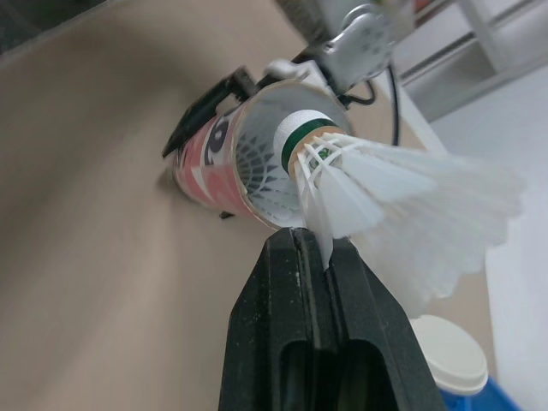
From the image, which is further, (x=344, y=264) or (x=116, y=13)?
(x=116, y=13)

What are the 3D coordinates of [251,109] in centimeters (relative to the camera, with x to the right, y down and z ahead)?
(-1.0, -4.1, 14.1)

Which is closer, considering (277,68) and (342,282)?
(342,282)

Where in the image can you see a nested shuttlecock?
[257,167]

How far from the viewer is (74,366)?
0.574ft

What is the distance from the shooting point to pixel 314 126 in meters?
0.126

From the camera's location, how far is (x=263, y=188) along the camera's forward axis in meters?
0.164

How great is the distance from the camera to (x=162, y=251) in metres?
0.228

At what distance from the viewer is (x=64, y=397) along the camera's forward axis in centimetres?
16.8

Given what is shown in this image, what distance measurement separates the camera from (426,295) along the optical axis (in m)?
0.101

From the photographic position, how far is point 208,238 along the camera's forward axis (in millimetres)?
256

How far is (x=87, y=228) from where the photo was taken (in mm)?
200

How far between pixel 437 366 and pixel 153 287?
1.020 ft

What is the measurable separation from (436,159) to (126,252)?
188 mm

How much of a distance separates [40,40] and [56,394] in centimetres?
21.1

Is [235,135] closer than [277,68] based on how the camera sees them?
Yes

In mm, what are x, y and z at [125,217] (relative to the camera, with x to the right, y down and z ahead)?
(-98, 7, 218)

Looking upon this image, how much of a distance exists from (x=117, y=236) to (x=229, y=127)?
0.377 feet
